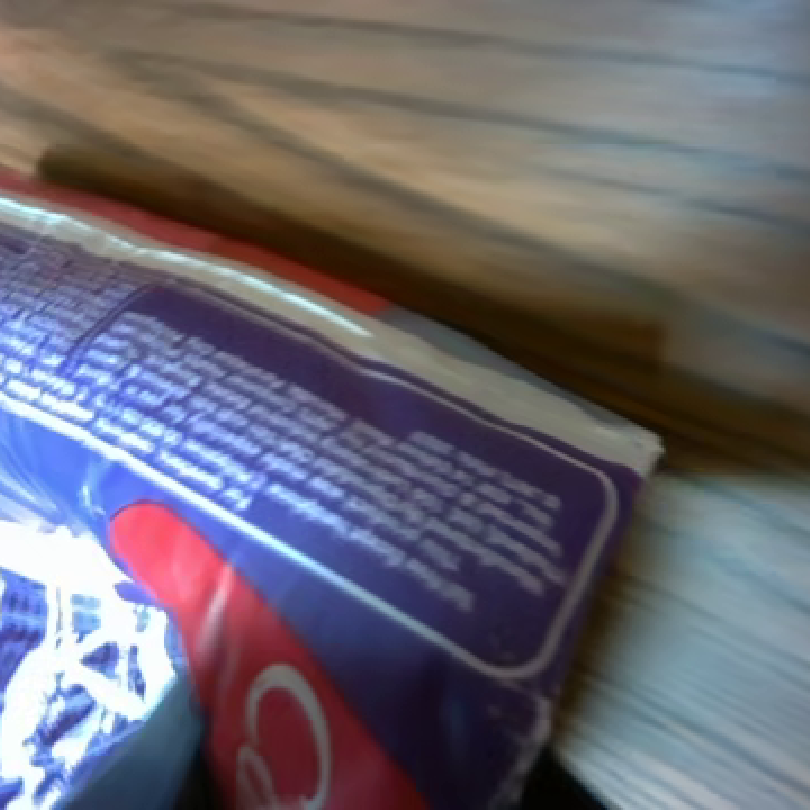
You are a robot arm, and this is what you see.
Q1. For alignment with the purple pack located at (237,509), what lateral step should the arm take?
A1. left: 0.010 m

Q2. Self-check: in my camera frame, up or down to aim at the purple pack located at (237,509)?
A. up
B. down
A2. A

